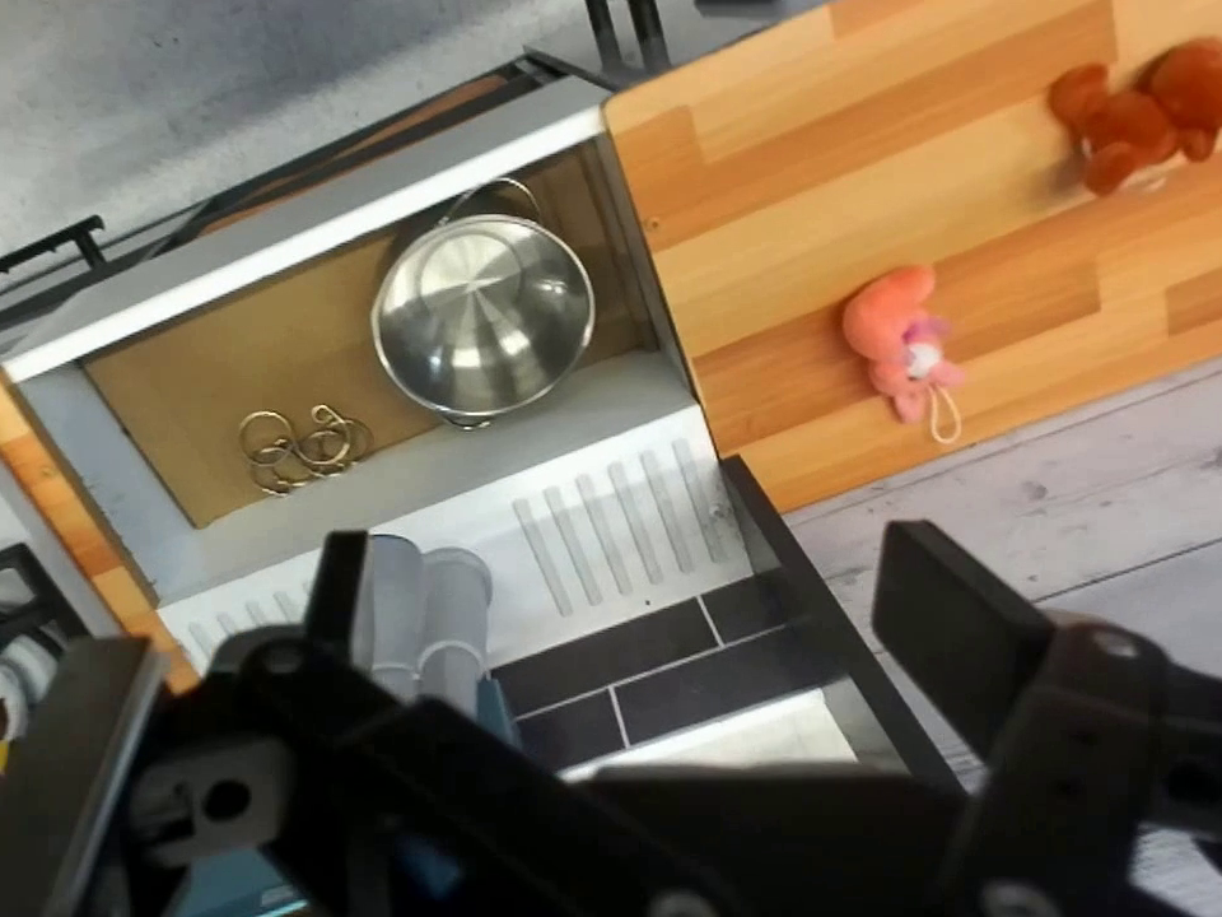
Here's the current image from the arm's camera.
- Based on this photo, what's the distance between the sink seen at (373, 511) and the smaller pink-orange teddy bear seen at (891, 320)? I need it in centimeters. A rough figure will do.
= 29
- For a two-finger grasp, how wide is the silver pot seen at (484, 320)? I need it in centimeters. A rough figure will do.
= 12
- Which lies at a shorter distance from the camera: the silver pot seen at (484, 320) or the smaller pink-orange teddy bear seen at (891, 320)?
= smaller pink-orange teddy bear
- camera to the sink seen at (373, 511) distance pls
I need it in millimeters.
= 531
